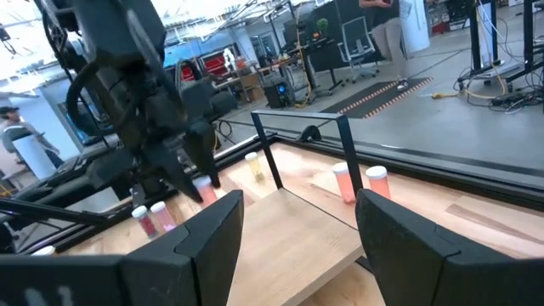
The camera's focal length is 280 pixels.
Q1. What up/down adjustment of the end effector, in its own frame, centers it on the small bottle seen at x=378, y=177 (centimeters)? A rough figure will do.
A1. down by 9 centimeters

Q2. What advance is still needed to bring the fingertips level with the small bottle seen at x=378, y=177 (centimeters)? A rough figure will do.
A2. 21 centimeters

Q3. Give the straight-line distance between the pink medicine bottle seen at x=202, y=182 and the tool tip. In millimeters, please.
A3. 267 millimeters

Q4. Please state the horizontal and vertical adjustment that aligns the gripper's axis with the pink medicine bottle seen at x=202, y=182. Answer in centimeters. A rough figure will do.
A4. left by 10 centimeters, down by 10 centimeters

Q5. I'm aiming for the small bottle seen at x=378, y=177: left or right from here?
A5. right

